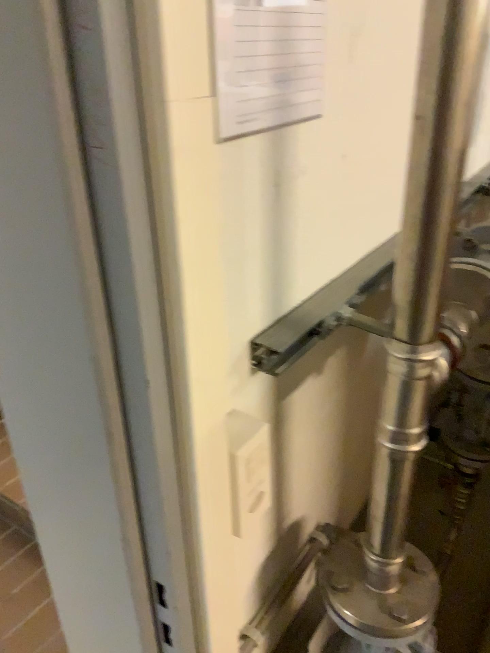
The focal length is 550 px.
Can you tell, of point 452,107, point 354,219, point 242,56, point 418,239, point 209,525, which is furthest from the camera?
point 354,219

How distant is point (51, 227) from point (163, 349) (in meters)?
0.15

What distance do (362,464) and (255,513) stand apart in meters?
0.65

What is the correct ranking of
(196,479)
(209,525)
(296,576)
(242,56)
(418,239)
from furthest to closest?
1. (296,576)
2. (418,239)
3. (209,525)
4. (196,479)
5. (242,56)

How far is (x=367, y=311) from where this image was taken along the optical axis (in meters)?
0.91

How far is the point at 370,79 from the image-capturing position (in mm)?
827

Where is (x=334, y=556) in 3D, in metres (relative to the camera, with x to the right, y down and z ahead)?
(0.14, 0.36, 0.82)

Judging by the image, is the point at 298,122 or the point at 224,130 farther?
the point at 298,122

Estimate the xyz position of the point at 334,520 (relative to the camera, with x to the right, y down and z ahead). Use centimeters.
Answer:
(20, 44, 121)

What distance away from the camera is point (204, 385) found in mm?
554

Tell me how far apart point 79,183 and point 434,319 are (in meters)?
0.48

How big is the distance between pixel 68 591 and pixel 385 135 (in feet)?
2.78

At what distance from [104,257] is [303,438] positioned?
583mm

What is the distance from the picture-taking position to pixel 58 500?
0.69 metres

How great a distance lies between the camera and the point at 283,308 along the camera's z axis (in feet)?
2.48

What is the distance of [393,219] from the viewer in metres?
0.95

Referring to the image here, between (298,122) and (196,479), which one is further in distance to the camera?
(298,122)

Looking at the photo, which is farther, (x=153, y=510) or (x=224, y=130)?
(x=153, y=510)

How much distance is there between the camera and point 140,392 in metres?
0.54

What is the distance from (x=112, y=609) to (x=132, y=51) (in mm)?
669

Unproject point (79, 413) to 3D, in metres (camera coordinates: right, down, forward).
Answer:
(-0.17, 0.10, 0.58)

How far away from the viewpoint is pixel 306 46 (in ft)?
2.06

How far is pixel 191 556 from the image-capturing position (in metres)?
0.64
